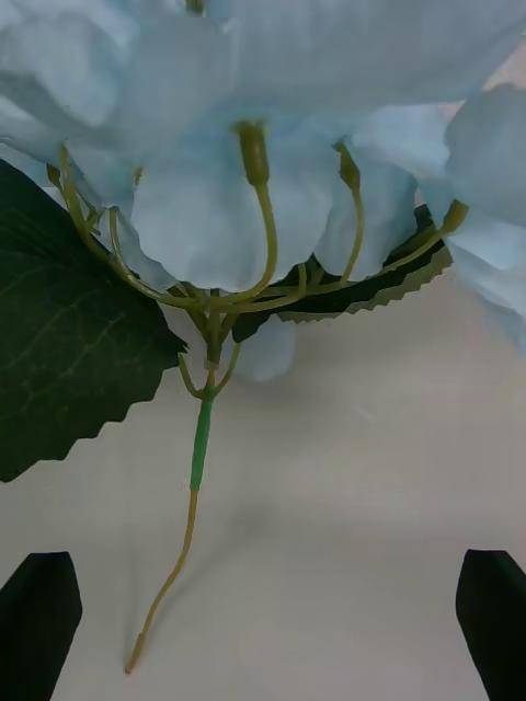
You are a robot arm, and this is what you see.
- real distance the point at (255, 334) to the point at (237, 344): 0.009 m
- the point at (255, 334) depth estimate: 0.181 m
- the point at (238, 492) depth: 0.204 m
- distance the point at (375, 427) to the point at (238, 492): 0.071 m
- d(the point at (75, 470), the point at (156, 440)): 0.045 m
